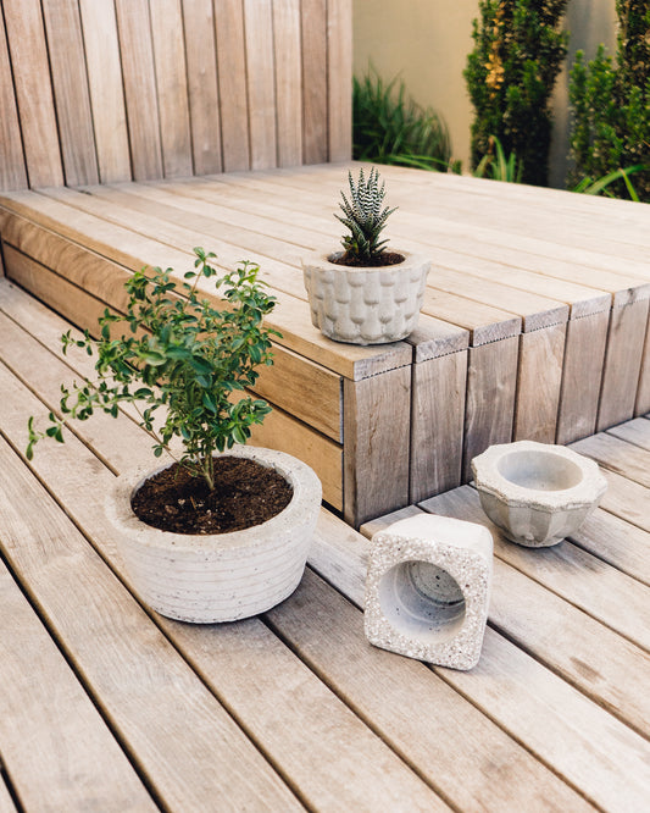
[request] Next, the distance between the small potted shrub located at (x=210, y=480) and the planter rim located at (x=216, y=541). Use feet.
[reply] 0.4
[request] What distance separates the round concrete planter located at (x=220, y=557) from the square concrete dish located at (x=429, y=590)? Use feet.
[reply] 0.9
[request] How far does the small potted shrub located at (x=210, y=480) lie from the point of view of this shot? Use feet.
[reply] 5.3
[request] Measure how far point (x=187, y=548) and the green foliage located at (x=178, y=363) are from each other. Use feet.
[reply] 0.7
